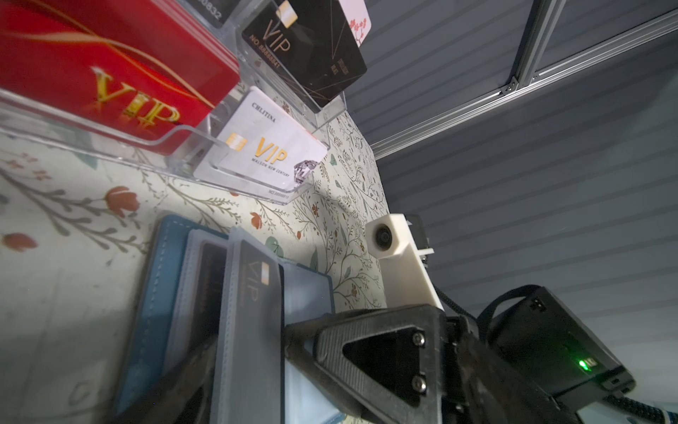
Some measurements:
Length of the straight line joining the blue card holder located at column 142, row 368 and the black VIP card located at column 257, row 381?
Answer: Straight line: 0.044 m.
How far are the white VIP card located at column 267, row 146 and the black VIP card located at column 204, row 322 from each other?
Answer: About 0.096 m.
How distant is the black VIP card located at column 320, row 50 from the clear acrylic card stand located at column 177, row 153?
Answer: I get 0.107 m.
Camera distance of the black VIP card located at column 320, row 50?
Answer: It's roughly 0.158 m from the lens.
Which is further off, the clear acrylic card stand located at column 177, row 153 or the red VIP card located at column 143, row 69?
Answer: The clear acrylic card stand is deeper.
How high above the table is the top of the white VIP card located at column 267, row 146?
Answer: It reaches 0.049 m.
